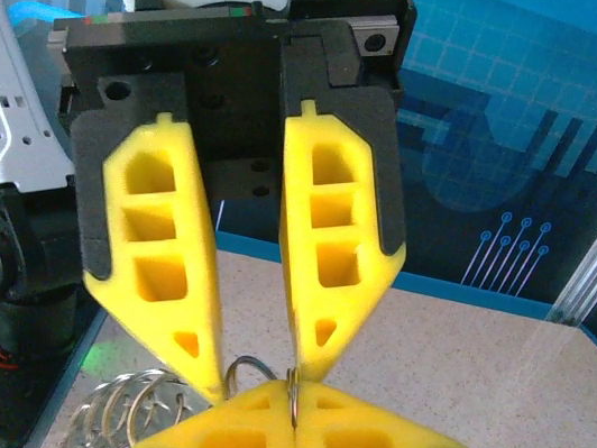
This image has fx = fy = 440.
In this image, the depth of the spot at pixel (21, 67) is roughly 318 millimeters.
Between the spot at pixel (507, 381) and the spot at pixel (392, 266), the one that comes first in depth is the spot at pixel (392, 266).
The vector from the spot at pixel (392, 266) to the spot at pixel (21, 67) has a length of 337 millimeters.
